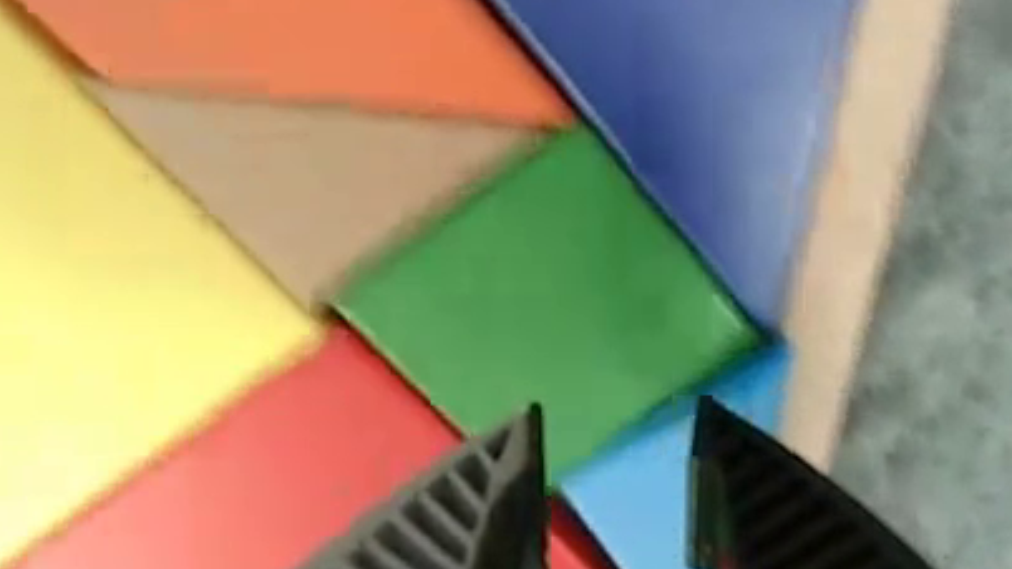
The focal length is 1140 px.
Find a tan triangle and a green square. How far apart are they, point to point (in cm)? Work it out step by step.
Tan triangle: pixel (308, 172), depth: about 11.7 cm
Green square: pixel (550, 298), depth: about 12.5 cm
Gap in the image plane: about 2.7 cm
Depth gap = 12.5 - 11.7 = 0.8 cm
Distance = sqrt(gap in the image plane^2 + depth gap^2) = sqrt(2.7^2 + 0.8^2) = 2.8 cm
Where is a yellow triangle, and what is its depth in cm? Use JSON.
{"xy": [44, 270], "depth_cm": 12.1}
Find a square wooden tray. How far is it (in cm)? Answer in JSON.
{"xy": [925, 69], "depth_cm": 11.6}
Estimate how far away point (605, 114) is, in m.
0.117
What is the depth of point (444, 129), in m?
0.117
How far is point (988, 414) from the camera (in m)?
0.146
